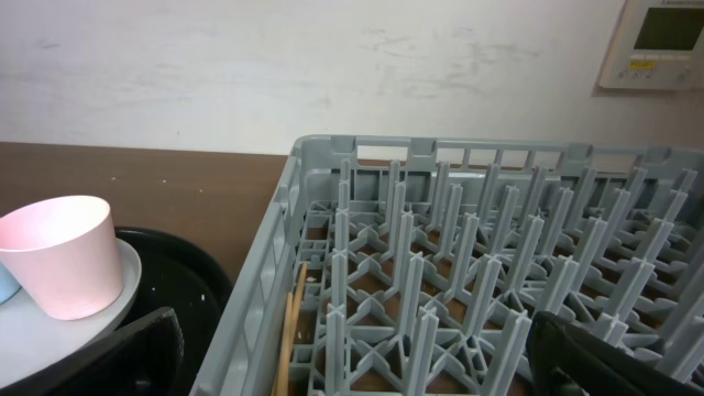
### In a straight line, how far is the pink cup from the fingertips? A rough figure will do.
Estimated at 26 cm.

